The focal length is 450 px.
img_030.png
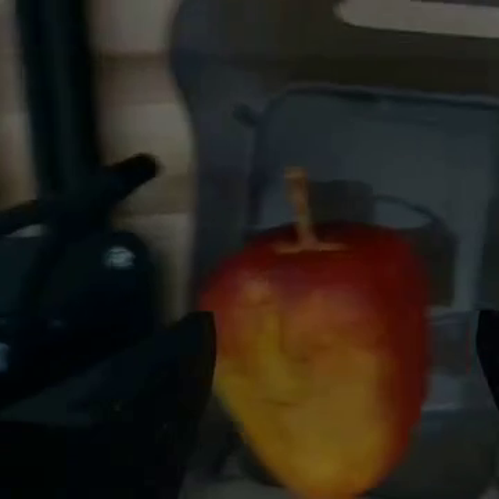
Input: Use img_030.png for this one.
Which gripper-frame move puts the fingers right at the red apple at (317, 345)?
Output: Left: 0.3 inches, down: 0.5 inches and forward: 0.6 inches
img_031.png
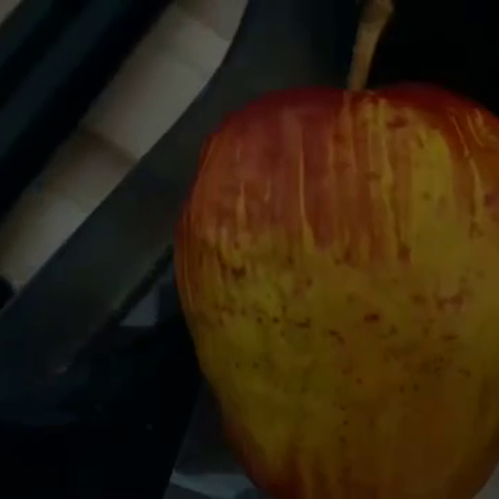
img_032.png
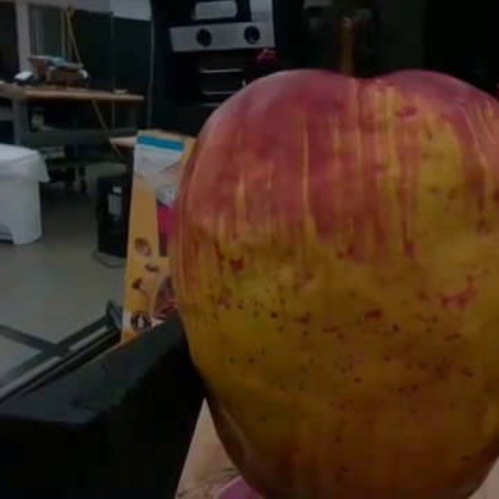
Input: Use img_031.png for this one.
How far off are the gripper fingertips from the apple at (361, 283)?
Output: 1.7 inches
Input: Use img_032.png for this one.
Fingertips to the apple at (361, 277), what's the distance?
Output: 1.8 inches
